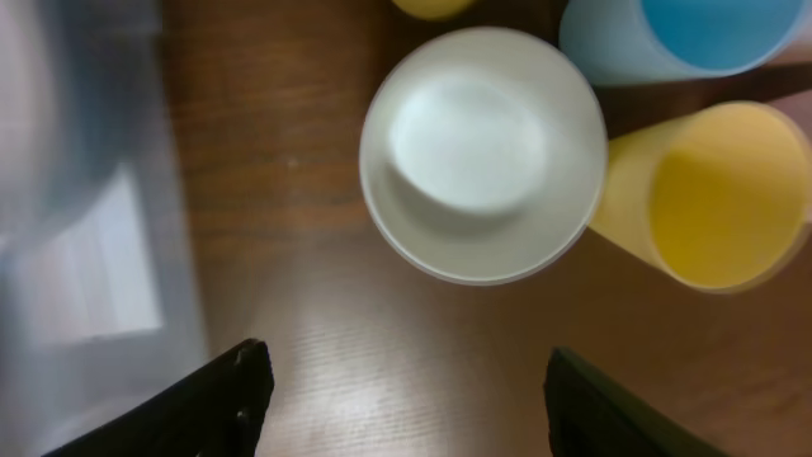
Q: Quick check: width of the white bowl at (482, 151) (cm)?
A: 11.8 centimeters or so.
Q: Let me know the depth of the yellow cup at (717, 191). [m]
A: I'd estimate 0.198 meters.
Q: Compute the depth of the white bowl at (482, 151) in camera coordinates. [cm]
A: About 23.9 centimeters.
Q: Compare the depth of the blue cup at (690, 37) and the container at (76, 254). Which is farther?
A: I think the container.
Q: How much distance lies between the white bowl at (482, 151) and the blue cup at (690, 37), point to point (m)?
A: I'd say 0.108 meters.
